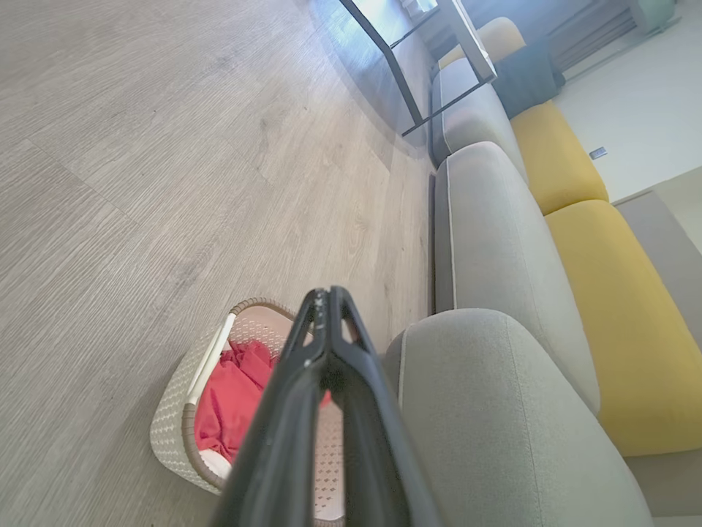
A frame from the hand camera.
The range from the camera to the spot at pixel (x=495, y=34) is 2738 millimeters.
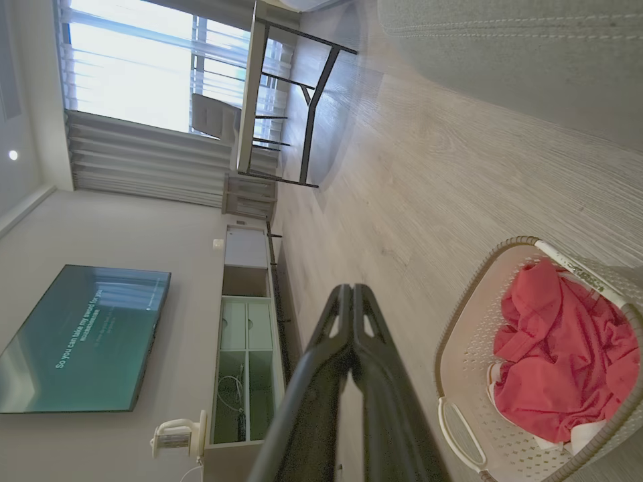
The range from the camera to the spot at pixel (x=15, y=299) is 2624 millimeters.
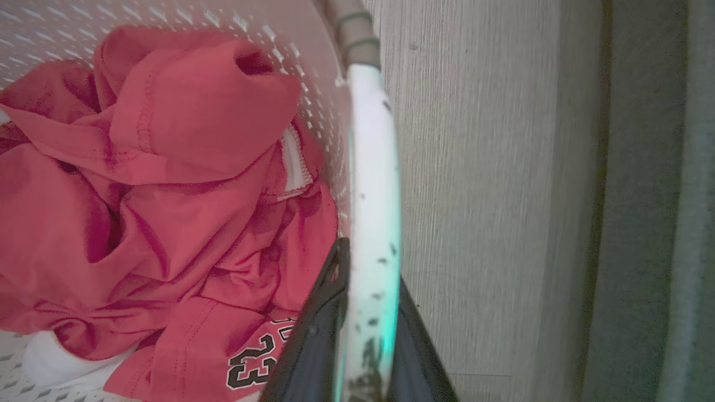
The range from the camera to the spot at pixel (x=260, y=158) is 157 millimeters.
